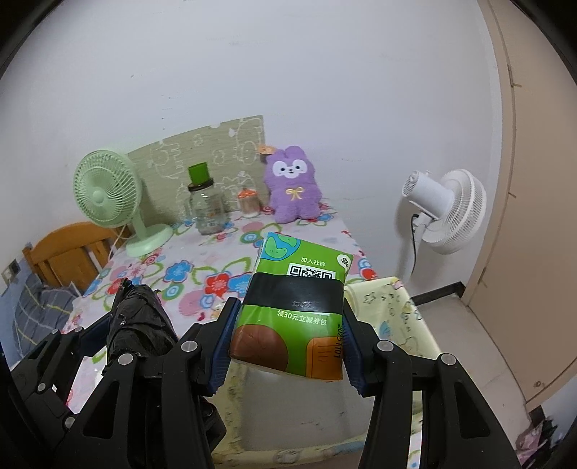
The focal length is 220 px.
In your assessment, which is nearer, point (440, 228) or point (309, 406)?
point (309, 406)

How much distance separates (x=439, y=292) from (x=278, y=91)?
1.29 metres

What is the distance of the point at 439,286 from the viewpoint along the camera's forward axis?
104.2 cm

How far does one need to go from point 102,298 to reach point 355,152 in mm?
814

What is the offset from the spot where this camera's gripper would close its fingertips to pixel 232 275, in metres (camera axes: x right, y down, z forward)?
(-0.104, 0.017, 0.285)

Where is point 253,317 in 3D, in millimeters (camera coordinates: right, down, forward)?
(-14, 31, 94)

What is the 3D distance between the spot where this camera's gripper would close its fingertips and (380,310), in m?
0.15

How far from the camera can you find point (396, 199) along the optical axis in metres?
0.72

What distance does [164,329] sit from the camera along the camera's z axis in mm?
93

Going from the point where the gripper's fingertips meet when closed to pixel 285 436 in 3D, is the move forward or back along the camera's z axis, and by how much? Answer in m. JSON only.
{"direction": "forward", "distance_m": 0.033}

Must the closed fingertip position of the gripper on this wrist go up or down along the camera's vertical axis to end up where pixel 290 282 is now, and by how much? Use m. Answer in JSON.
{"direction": "up", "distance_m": 0.020}

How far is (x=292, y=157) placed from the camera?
0.57m

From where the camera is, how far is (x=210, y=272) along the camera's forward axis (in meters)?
0.43

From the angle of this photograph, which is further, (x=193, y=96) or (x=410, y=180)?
(x=410, y=180)

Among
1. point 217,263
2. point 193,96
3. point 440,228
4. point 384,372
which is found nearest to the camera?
point 384,372

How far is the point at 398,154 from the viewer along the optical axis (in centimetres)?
63.6

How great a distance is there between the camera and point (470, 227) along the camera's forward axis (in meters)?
0.45

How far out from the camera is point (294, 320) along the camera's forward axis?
93 millimetres

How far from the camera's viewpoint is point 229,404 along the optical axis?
0.16 meters

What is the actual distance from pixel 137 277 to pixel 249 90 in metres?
0.57

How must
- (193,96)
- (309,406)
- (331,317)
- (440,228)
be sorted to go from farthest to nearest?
(440,228) → (193,96) → (309,406) → (331,317)

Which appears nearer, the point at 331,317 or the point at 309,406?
the point at 331,317

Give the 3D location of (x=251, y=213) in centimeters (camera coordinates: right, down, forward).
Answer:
(-9.9, -9.8, 62.7)

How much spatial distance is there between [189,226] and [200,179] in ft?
0.64

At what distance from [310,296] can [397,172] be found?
0.74 metres

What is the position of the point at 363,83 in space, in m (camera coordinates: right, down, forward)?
(0.234, -0.496, 0.510)

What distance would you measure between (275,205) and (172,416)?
543mm
